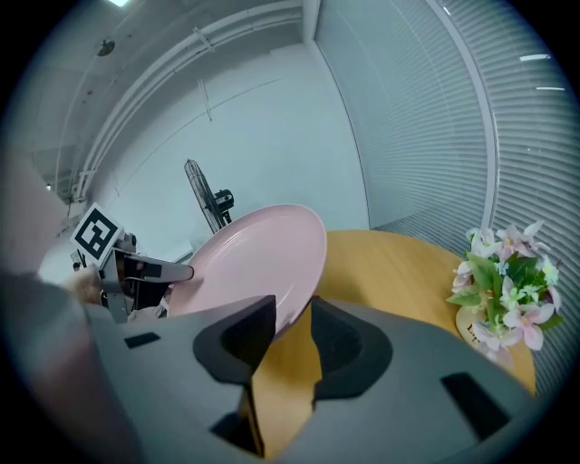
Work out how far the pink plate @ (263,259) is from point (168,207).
2.310 m.

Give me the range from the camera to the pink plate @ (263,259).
0.173 m.

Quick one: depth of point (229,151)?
1.334 m.

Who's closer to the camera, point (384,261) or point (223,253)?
Point (223,253).

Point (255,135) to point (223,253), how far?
1.484 m.

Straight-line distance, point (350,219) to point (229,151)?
1.532 m.

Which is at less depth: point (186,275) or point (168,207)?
Point (186,275).

